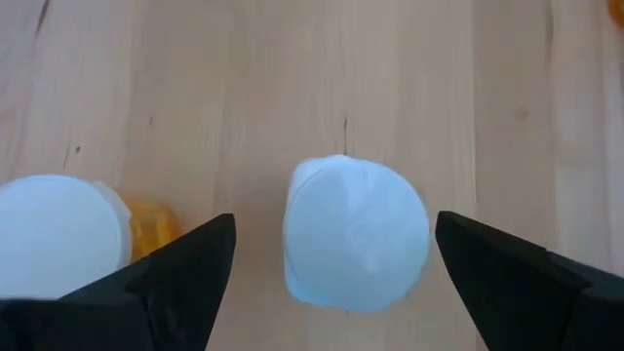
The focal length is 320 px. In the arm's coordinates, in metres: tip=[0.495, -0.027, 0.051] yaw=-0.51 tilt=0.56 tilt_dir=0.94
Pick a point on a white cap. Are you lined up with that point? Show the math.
White cap: at (356, 222)
Going straight down, the gripper lands at: (342, 227)
Offset right in the picture ≈ -0.001 m
Offset up in the picture ≈ 0.000 m
Picture right, in the arm's axes = (cos(yaw), sin(yaw)) = (cos(-0.51), sin(-0.51)) = (0.873, -0.488)
Picture up, in the arm's axes = (-sin(yaw), cos(yaw)) = (0.488, 0.873)
Move = offset right × picture right + offset up × picture up = -0.001 × (0.873, -0.488) + 0.000 × (0.488, 0.873) = (-0.001, 0.000) m
Target = tip + move = (0.495, -0.027) + (-0.001, 0.000) = (0.494, -0.027) m
Distance to move = √((-0.001)² + 0.000²) = 0.001 m
Lined up (within 0.02 m)? 0.001 < 0.02, so yes
